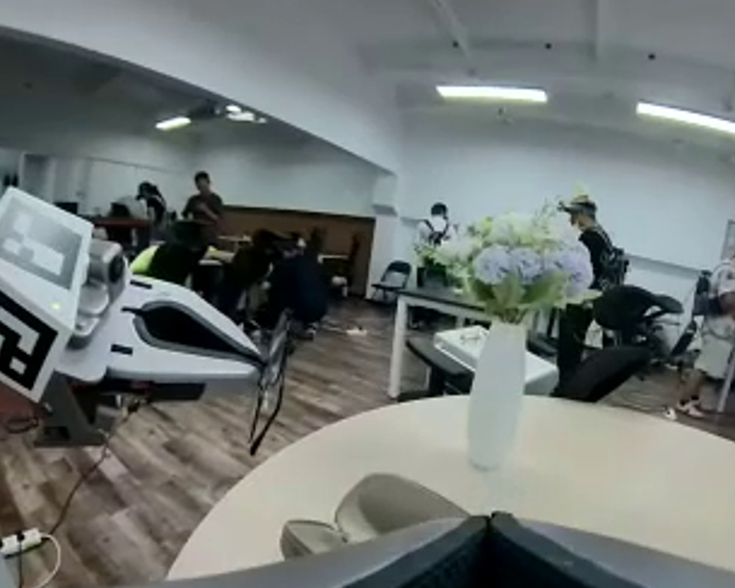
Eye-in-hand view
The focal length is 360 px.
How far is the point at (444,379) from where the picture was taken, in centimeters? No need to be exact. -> 101 cm
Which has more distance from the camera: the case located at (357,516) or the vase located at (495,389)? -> The vase
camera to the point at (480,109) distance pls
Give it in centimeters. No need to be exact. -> 433 cm
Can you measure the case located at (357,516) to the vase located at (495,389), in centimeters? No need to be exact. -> 23 cm
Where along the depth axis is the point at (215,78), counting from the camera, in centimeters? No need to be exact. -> 300 cm
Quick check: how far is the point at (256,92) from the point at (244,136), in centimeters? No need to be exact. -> 324 cm
